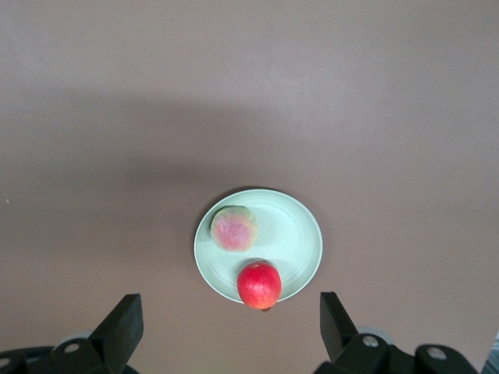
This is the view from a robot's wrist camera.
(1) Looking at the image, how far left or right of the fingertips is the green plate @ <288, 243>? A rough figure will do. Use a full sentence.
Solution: Lining my fingers up with the green plate takes a sideways move of 82 mm to the right.
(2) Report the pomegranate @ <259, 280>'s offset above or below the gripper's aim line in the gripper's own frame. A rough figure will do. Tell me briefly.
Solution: It's 135 mm down in the gripper's frame.
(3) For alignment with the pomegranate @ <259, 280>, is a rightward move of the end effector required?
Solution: yes
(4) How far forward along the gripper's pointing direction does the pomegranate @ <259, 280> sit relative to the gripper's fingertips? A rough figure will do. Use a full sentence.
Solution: Depth-wise, along the approach, the pomegranate @ <259, 280> lies in front of the fingers by 330 mm.
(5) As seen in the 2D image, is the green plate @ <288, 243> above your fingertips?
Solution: Yes.
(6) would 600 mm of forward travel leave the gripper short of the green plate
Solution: no
